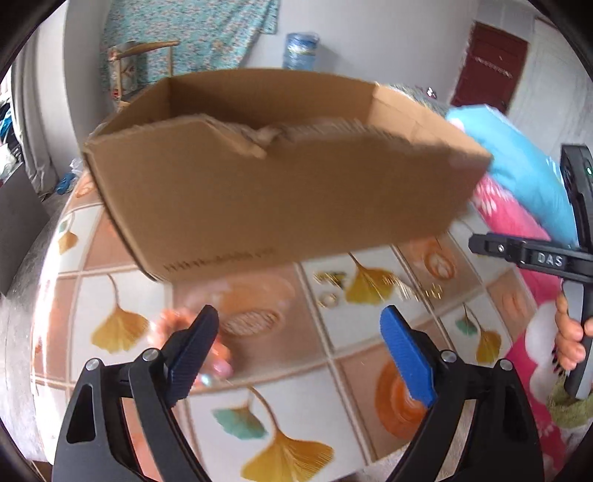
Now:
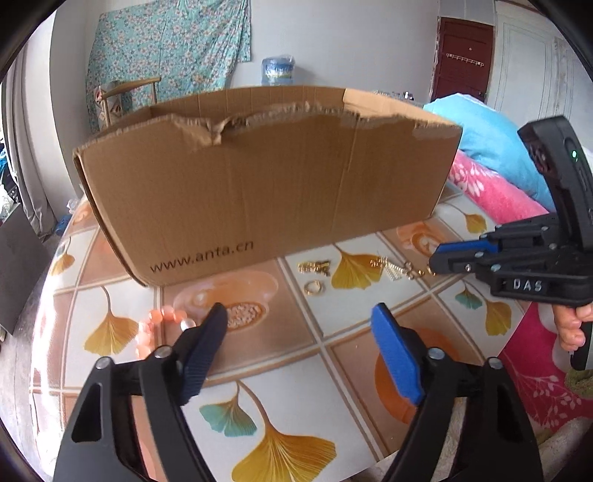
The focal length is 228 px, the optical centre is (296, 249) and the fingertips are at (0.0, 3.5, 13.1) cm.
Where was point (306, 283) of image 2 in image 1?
[321, 294]
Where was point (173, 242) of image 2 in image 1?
[191, 243]
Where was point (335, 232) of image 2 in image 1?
[354, 244]
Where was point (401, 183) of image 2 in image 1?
[425, 204]
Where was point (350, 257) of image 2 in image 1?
[365, 271]
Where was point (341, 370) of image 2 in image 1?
[347, 385]
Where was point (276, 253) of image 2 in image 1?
[293, 258]
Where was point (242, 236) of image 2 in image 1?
[263, 243]
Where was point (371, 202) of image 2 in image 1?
[393, 219]
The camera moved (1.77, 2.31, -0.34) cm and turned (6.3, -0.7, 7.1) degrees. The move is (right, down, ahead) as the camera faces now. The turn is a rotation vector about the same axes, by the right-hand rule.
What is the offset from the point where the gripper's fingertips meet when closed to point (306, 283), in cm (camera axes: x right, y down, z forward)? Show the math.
Match in image 1: (321, 294)
Lens distortion: small
Corrected for the turn = (321, 294) rotated by (-6.3, 0.7, -7.1) degrees = (332, 317)
Parallax in y = 317 - 283 = 34 px
Pixels from centre = 317 - 249 = 68 px
Depth = (focal length × move down - pixels from centre × move ahead) / parallax = (228 × 2.31 - 68 × (-0.34)) / 34 = (526.68 - (-23.12)) / 34 = 549.8 / 34 = 16.2 cm
Right of the camera = (x - centre x) × depth / focal length = (306 - 296) × 16.2 / 228 = 0.7 cm
Down from the camera = (y - centre y) × depth / focal length = (283 - 249) × 16.2 / 228 = 2.4 cm
Offset = (right, down, depth) - fingertips = (0.7, 2.4, 16.2) - (0.0, 3.5, 13.1) = (0.7, -1.1, 3.1) cm
Would the fingertips close on that exact spot? no
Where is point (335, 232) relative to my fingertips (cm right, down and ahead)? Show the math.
Match in image 1: (354, 244)
Lens distortion: small
Corrected for the turn = (354, 244) rotated by (-6.3, 0.7, -7.1) degrees = (358, 262)
Parallax in y = 262 - 232 = 30 px
Pixels from centre = 262 - 249 = 13 px
Depth = (focal length × move down - pixels from centre × move ahead) / parallax = (228 × 2.31 - 13 × (-0.34)) / 30 = (526.68 - (-4.42)) / 30 = 531.1 / 30 = 17.7 cm
Right of the camera = (x - centre x) × depth / focal length = (335 - 296) × 17.7 / 228 = 3.0 cm
Down from the camera = (y - centre y) × depth / focal length = (232 - 249) × 17.7 / 228 = -1.3 cm
Offset = (right, down, depth) - fingertips = (3.0, -1.3, 17.7) - (0.0, 3.5, 13.1) = (3.0, -4.8, 4.6) cm
Would the fingertips close on that exact spot? no
